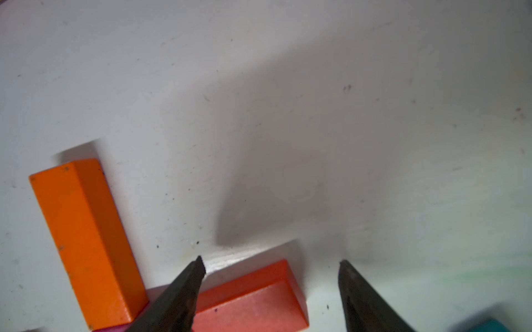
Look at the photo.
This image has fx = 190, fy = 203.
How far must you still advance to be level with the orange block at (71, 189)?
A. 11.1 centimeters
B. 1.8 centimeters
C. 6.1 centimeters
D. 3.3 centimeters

B

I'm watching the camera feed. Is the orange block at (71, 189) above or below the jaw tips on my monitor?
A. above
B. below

A

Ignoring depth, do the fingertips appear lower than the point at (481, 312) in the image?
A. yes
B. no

B

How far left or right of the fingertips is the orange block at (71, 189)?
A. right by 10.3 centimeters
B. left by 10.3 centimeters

B

